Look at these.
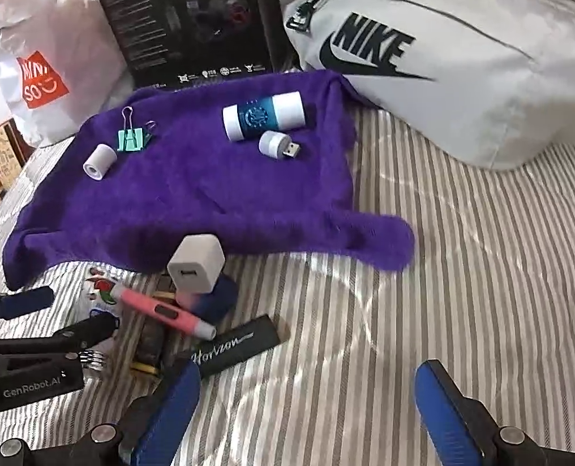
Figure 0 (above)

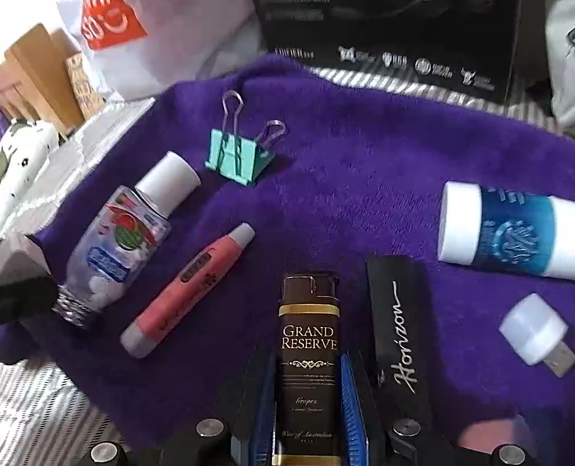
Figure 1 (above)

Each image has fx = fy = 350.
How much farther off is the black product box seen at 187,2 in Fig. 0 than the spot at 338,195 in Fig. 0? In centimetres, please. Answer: 12.7 cm
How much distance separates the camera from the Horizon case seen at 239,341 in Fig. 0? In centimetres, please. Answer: 20.6 cm
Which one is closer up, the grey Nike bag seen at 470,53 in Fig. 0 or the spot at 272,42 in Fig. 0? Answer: The grey Nike bag seen at 470,53 in Fig. 0
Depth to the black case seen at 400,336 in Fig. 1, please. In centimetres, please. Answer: 12.6 cm
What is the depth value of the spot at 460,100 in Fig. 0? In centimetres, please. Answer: 23.4 cm
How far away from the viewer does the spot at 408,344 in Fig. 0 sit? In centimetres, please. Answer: 19.4 cm
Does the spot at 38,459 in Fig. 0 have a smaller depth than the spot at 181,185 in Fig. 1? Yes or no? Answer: Yes
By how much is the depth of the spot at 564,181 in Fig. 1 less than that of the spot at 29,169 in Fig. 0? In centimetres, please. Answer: 31.8 cm
